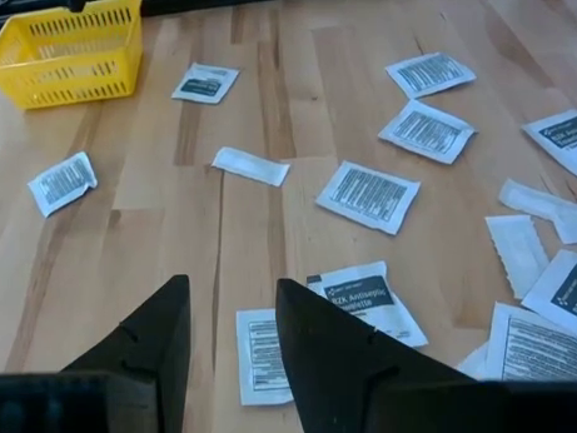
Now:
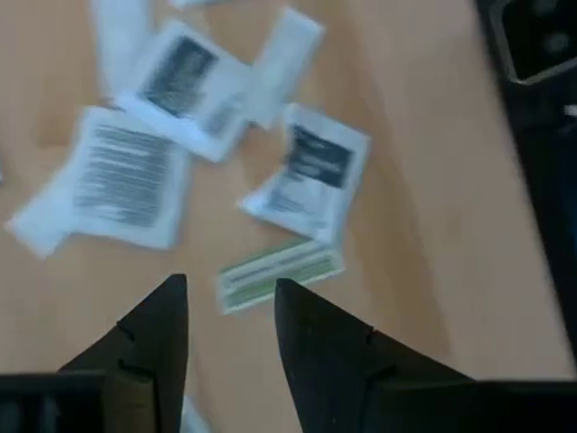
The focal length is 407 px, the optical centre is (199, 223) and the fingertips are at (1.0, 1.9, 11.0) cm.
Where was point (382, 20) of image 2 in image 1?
out of view
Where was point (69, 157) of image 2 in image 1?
[488, 338]
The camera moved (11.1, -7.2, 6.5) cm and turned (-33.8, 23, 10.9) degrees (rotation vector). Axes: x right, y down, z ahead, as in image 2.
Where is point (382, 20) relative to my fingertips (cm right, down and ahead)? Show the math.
Same point in image 1: out of view, so can't triangulate
Depth ≈ 20.1 cm
Right of the camera ≈ 9.1 cm
Down from the camera ≈ -10.2 cm
Offset = (right, down, depth) - fingertips = (9.1, -10.2, 20.1) - (1.0, 1.9, 11.0) = (8.1, -12.1, 9.1) cm
Is that point where the fingertips would close? no
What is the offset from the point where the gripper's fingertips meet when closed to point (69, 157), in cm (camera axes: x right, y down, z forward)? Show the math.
Same point in image 1: (488, 338)
Lens distortion: small
Corrected for the turn = (488, 338) rotated by (33.8, -23, -10.9) degrees = (285, 54)
Parallax in x = 285 - 69 = 216 px
Pixels from centre = 285 - 199 = 86 px
Depth = (focal length × move right - pixels from centre × move ahead) / parallax = (407 × 11.1 - 86 × 6.5) / 216 = (4517.7 - 559) / 216 = 3958.7 / 216 = 18.3 cm
Right of the camera = (x - centre x) × depth / focal length = (69 - 199) × 18.3 / 407 = -5.8 cm
Down from the camera = (y - centre y) × depth / focal length = (157 - 223) × 18.3 / 407 = -3.0 cm
Offset = (right, down, depth) - fingertips = (-5.8, -3.0, 18.3) - (1.0, 1.9, 11.0) = (-6.8, -4.9, 7.3) cm
Is that point where the fingertips would close? no
